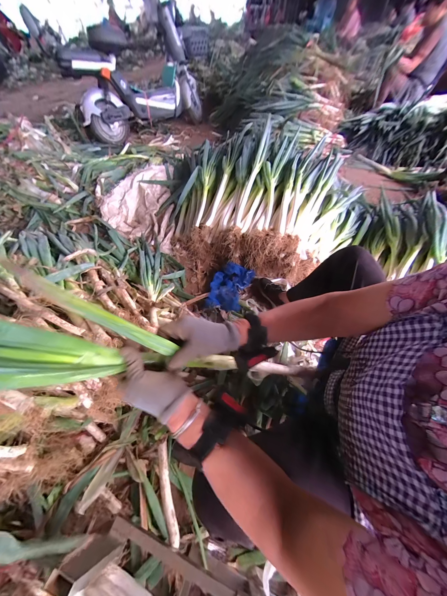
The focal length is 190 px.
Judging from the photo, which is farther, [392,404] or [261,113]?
[261,113]

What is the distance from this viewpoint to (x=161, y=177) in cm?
130.5

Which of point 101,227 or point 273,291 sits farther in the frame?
point 101,227

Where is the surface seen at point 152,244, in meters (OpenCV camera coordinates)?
(-0.401, -0.303, 1.081)

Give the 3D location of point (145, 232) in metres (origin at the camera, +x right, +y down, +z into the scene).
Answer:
(-0.475, -0.400, 1.163)

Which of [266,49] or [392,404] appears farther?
[266,49]

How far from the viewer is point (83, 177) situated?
4.278 feet

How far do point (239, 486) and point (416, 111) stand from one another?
2.570m

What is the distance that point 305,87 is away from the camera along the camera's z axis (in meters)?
1.599

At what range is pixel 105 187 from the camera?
4.067ft

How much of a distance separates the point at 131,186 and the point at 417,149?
7.104 ft

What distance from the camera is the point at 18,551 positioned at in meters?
0.256

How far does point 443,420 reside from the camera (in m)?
0.154

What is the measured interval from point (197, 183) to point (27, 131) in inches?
52.64

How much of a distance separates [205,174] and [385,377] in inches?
49.45

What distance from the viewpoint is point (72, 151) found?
5.050 feet

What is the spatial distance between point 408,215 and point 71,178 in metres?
2.060

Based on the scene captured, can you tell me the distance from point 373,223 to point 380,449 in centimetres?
130.0

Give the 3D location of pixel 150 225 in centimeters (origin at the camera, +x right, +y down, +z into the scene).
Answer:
(-45.5, -44.8, 118.5)

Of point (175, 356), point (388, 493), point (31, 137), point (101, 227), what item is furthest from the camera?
point (31, 137)

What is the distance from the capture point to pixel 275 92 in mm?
1608

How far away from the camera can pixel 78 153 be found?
5.073ft

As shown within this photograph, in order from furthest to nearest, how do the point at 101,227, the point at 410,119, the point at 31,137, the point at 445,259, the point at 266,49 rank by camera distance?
the point at 266,49
the point at 410,119
the point at 31,137
the point at 101,227
the point at 445,259
